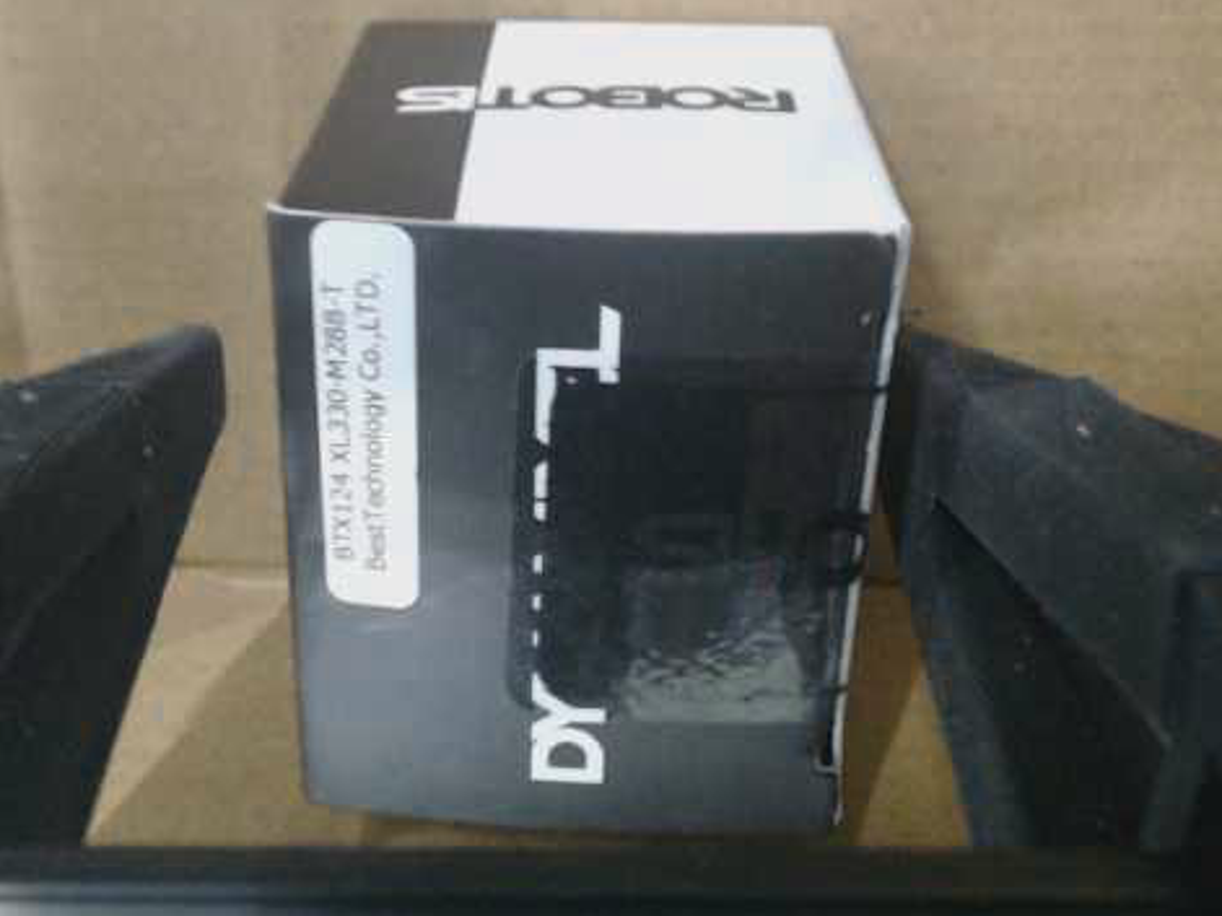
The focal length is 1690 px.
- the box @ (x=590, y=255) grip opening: 4.7 cm
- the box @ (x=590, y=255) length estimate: 7.6 cm
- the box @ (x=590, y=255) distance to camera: 12.5 cm
